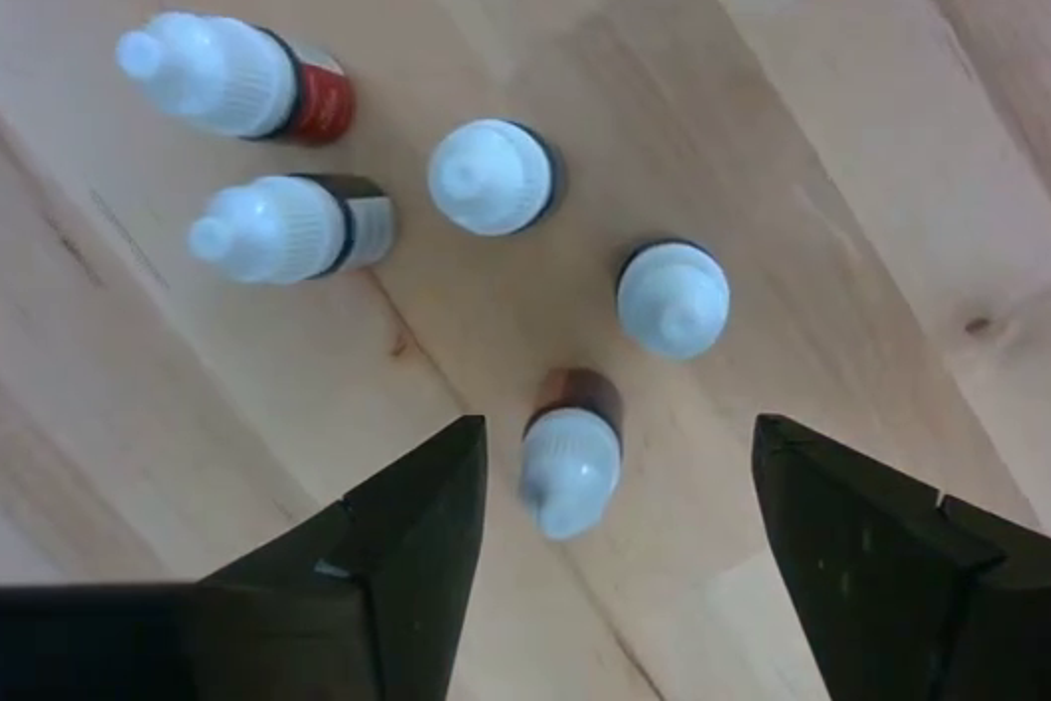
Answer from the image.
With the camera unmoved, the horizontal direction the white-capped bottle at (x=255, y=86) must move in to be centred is right.
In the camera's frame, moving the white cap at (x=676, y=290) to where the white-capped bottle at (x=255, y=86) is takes 2.5 in to the left, 1.3 in up and 0.2 in forward.
